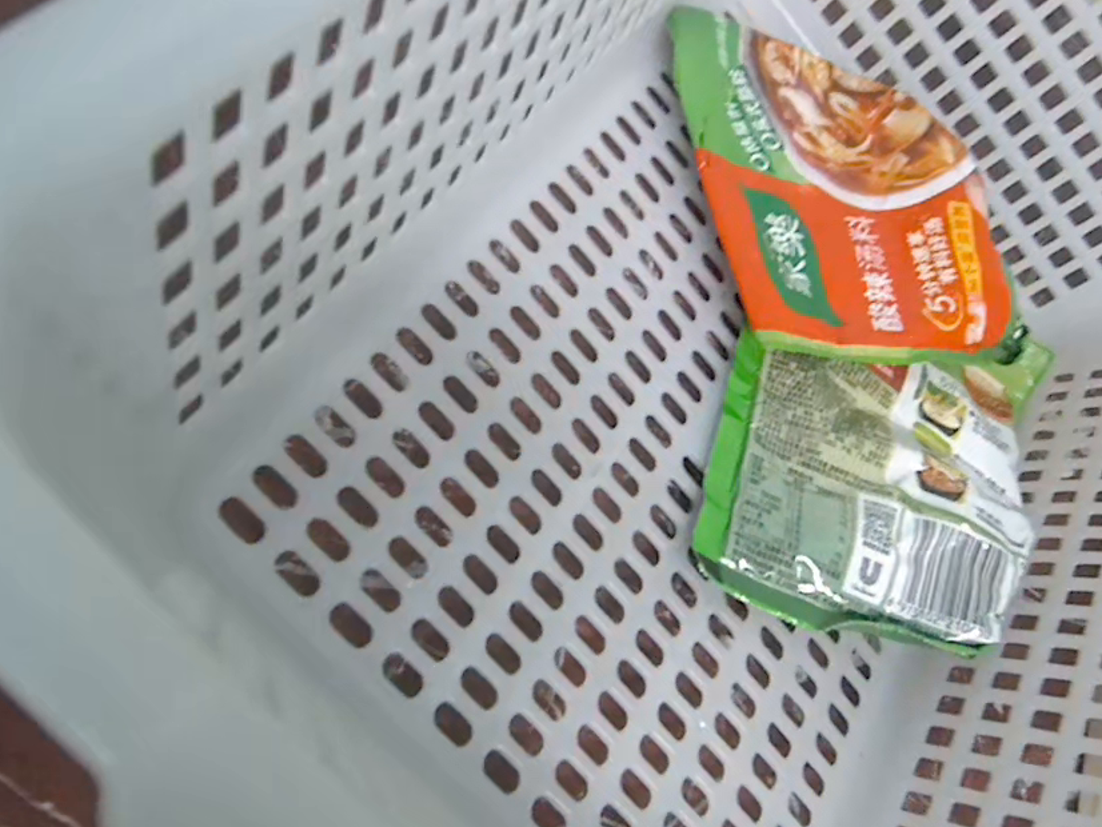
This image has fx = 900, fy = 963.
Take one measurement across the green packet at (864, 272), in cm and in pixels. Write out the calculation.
Physical size ≈ 18.3 cm
Opposite edges: (856, 76), (881, 631)
Size in the image = √((881 − 856)² + (631 − 76)²) = 556 px
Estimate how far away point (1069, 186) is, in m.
0.338
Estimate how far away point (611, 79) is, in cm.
27.7
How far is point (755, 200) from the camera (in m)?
0.281
